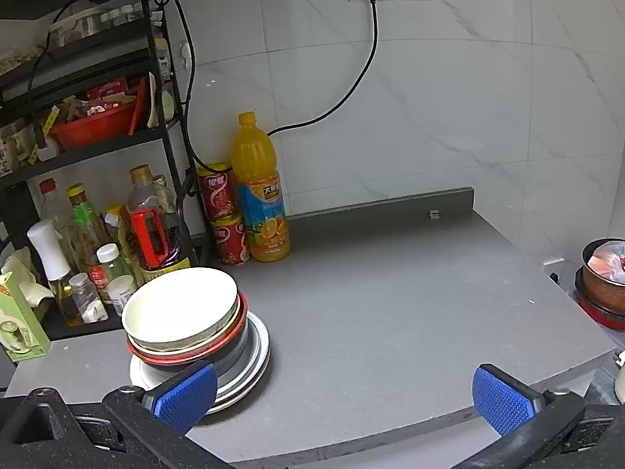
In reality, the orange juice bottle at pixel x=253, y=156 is 8 cm wide.
